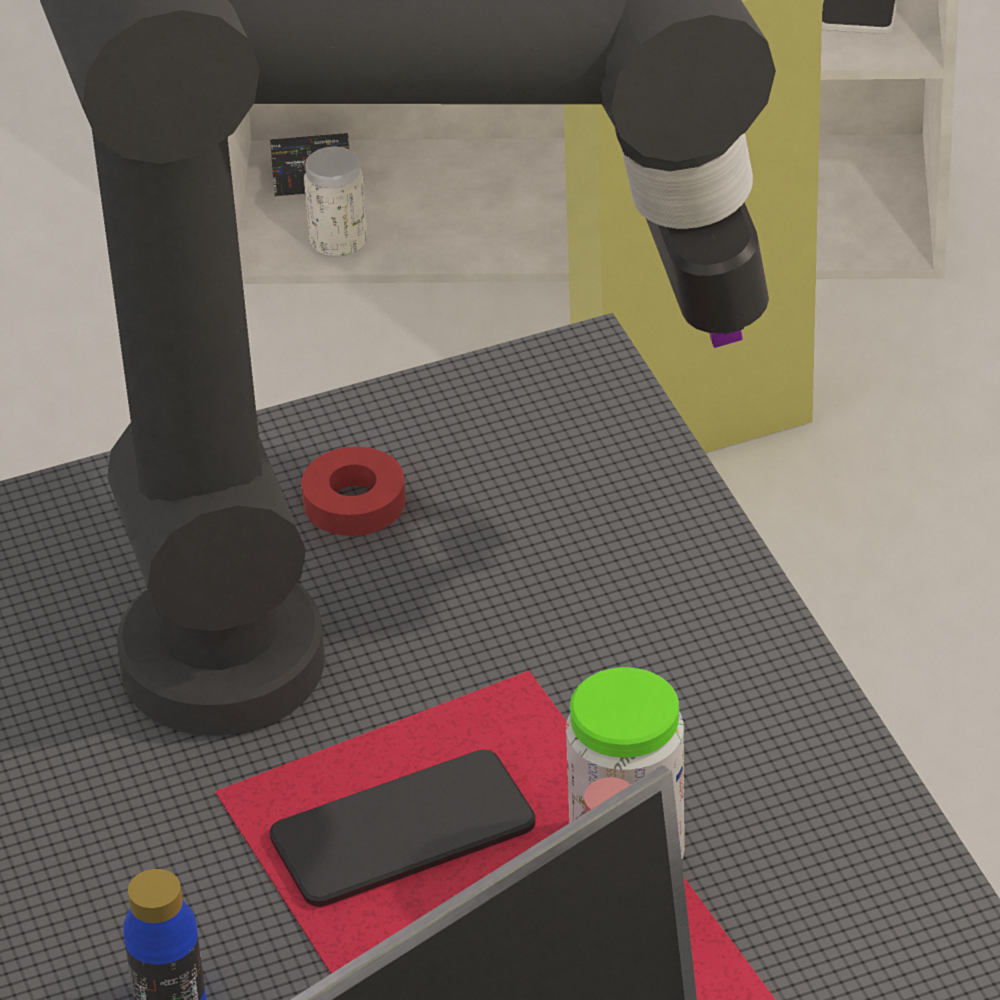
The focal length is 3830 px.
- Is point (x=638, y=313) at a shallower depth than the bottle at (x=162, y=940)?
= no
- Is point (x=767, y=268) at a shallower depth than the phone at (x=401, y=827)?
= no
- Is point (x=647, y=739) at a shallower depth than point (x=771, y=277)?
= yes
